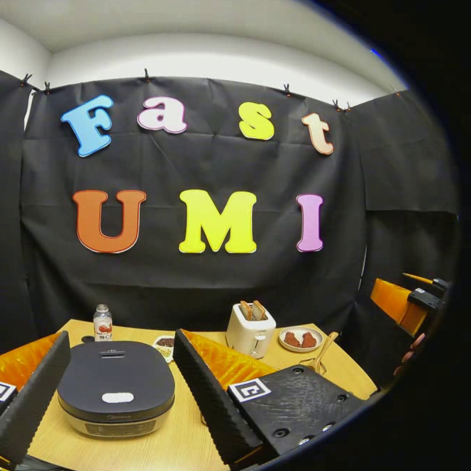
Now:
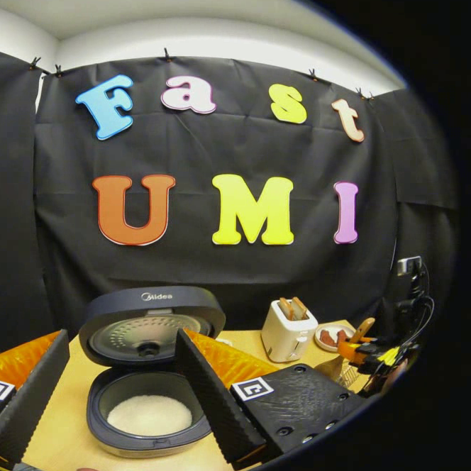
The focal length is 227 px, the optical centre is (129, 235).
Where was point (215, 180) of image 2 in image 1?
[183, 195]
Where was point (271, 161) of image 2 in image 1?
[236, 176]
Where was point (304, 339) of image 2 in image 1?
[263, 338]
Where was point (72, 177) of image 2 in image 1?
[55, 190]
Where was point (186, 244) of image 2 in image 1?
[155, 252]
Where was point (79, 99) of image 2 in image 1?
[64, 118]
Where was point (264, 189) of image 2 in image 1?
[228, 203]
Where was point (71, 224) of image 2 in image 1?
[53, 233]
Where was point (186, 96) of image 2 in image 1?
[160, 117]
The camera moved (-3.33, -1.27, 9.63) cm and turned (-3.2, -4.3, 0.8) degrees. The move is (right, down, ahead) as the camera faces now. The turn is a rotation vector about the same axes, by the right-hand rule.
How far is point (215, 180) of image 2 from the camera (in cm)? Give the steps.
Same point in image 1: (183, 195)
Lens distortion: too large to triangulate
Estimated depth ≈ 76.1 cm
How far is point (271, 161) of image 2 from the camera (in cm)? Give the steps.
Same point in image 1: (236, 176)
Lens distortion: too large to triangulate
Estimated depth ≈ 69.8 cm
